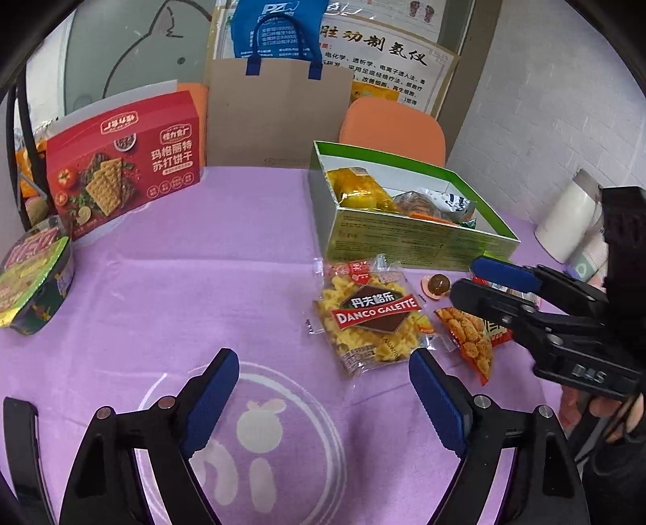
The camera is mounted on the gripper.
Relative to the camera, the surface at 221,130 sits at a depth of 583 mm.
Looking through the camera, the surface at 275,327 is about 199 mm away.
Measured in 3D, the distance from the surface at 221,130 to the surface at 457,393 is 789 mm.
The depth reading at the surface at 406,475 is 133 mm.
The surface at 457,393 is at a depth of 76 mm.
